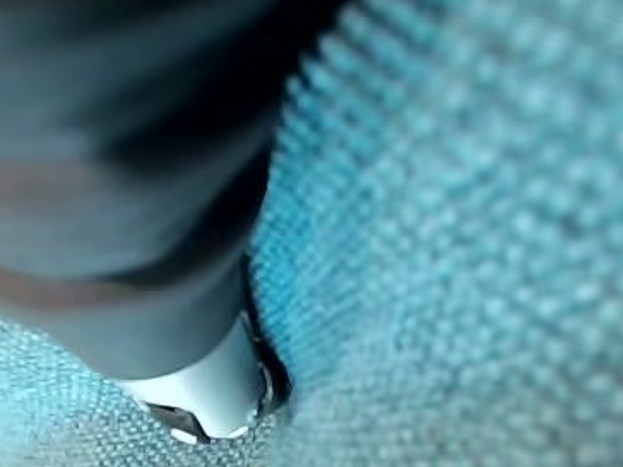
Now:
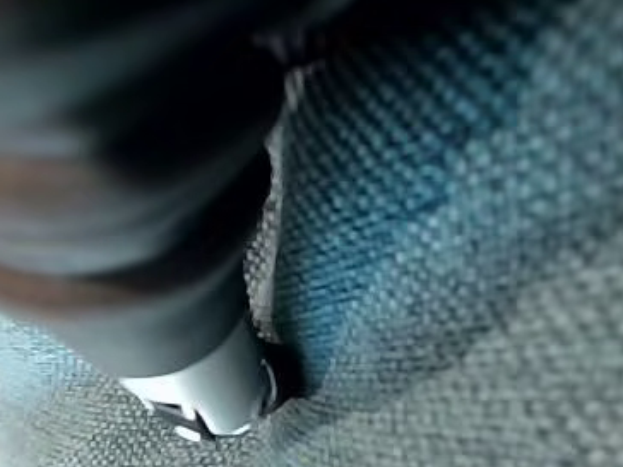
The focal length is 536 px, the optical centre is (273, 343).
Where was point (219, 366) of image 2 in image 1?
moved
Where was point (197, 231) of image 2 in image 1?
on the gripper
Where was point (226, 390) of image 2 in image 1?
moved
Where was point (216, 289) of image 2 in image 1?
on the gripper
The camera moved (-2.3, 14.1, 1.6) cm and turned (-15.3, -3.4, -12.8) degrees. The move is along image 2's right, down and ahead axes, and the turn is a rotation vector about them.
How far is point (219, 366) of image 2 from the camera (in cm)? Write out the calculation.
Same point in image 1: it moved, so can't triangulate
Depth by eye ≈ 9.3 cm
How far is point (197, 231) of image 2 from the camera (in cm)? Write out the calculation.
Same point in image 1: it moves with the camera, so can't triangulate
Depth by eye ≈ 6.8 cm
